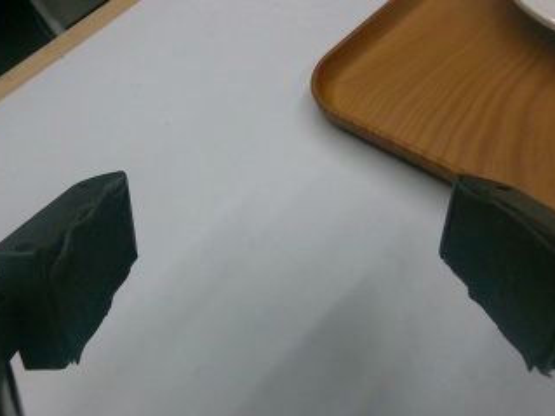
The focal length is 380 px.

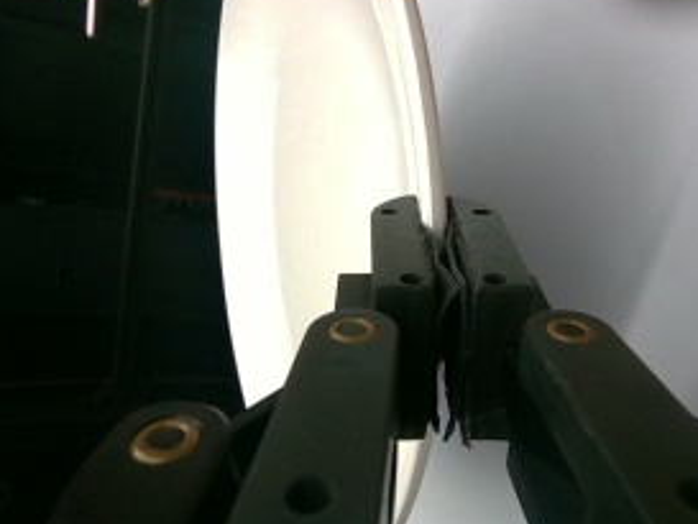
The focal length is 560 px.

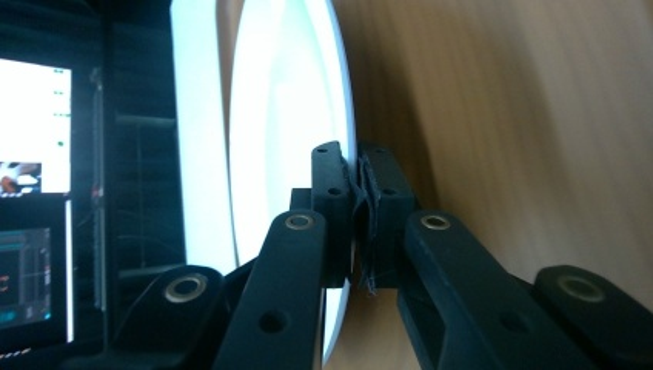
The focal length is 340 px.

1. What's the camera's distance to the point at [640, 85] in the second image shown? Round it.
16 cm
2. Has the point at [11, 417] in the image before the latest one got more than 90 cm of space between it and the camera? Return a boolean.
true
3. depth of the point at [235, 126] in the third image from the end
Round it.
21 cm
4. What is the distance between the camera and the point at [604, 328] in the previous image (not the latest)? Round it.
7 cm
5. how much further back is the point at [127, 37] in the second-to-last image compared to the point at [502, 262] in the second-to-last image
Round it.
148 cm
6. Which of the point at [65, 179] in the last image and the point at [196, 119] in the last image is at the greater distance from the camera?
the point at [65, 179] in the last image
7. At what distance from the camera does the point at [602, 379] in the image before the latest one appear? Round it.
6 cm
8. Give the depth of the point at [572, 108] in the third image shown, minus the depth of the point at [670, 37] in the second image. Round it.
-6 cm
